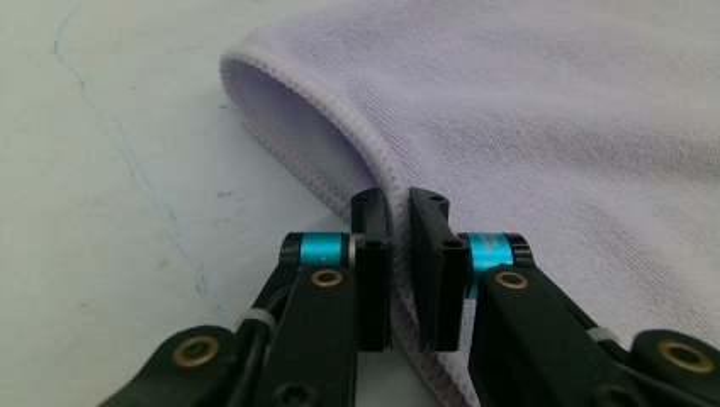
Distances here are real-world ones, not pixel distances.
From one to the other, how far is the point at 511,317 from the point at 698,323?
67 millimetres

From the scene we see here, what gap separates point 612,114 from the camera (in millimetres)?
123

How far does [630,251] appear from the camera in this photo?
98 millimetres

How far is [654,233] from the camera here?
10.1 centimetres

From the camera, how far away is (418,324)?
0.08 metres

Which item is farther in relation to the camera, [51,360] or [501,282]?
[51,360]

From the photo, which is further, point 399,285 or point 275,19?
point 275,19

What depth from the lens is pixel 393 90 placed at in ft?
0.39

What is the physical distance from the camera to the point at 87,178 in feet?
0.37

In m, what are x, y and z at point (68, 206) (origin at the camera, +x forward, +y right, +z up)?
(0.109, -0.087, -0.001)

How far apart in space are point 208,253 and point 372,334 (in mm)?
56

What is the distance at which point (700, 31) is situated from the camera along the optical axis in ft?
0.56

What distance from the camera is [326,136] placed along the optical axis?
3.95 inches

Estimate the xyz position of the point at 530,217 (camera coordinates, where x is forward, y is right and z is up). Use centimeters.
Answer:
(10.1, 4.7, -0.4)

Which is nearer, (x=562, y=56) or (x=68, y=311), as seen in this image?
(x=68, y=311)

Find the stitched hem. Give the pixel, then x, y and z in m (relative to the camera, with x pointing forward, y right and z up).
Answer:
[391, 190], at (0.091, 0.008, 0.003)

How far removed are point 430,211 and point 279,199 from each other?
0.05 m

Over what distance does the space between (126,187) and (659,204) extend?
0.532 feet
